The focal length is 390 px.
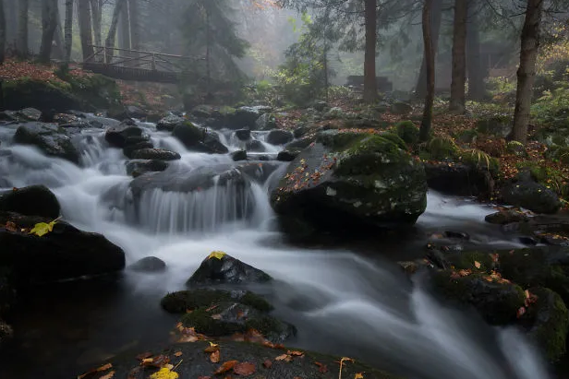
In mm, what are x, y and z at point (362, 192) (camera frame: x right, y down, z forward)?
(1425, 62, 6944)

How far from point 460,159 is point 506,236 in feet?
10.3

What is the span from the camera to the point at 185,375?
2977mm

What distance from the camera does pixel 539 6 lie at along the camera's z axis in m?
9.78

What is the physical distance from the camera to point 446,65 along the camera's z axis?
32.6 metres

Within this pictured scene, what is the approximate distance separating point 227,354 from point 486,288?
3.28m

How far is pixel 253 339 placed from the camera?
12.9ft

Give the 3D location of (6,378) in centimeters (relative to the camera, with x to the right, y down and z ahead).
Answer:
(-233, 161, 340)

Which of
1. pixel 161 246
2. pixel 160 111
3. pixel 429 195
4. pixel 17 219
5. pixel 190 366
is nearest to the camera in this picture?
pixel 190 366

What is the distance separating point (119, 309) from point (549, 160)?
1061cm

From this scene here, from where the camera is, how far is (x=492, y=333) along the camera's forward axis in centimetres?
435

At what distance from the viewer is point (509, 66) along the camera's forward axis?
30.8 meters

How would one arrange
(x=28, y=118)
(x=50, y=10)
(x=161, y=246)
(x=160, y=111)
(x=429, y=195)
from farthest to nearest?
1. (x=160, y=111)
2. (x=50, y=10)
3. (x=28, y=118)
4. (x=429, y=195)
5. (x=161, y=246)

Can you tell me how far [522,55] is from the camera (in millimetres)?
10022

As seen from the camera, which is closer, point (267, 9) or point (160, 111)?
point (160, 111)

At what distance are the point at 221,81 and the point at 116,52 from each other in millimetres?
19090

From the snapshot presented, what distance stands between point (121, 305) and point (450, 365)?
402 cm

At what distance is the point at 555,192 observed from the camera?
27.4 ft

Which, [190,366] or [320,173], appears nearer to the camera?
[190,366]

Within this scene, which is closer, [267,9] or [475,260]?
[475,260]

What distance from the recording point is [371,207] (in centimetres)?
693

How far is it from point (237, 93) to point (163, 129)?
37.5ft

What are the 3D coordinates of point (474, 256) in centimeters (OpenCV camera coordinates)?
(283, 101, 553)
